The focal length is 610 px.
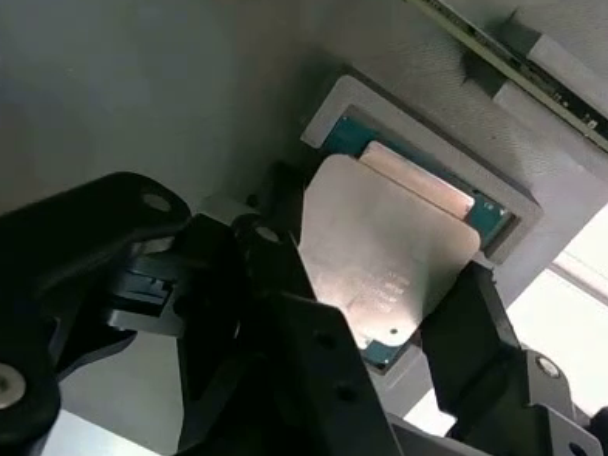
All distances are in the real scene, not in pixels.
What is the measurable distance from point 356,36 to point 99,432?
0.486 feet

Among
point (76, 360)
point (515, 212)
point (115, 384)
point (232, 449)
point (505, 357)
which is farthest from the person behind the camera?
point (115, 384)

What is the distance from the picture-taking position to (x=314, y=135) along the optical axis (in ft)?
0.448

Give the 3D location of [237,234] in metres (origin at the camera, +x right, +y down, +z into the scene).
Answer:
(-0.012, 0.001, 0.111)

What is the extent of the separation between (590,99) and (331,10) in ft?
0.189

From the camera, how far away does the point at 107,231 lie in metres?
0.095

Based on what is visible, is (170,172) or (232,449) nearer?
(232,449)

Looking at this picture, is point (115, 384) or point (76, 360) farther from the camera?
point (115, 384)

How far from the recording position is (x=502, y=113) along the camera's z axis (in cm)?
14.3

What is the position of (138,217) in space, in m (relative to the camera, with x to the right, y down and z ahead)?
(-0.027, -0.002, 0.102)

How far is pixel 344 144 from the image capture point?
138 mm

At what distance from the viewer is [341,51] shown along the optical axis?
141 millimetres

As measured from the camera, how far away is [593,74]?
12.0 cm

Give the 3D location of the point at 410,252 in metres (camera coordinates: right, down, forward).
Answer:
(0.025, 0.006, 0.141)

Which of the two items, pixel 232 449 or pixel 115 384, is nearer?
pixel 232 449

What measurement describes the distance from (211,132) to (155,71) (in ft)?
0.060

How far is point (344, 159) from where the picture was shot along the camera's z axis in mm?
135

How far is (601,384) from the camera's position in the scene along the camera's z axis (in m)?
0.183

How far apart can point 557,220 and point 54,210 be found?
0.118 metres

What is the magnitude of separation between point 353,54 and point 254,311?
0.073 meters

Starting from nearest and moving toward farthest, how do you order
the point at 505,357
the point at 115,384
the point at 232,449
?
1. the point at 232,449
2. the point at 505,357
3. the point at 115,384

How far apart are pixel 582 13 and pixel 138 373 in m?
0.150

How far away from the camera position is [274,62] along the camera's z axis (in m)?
0.143
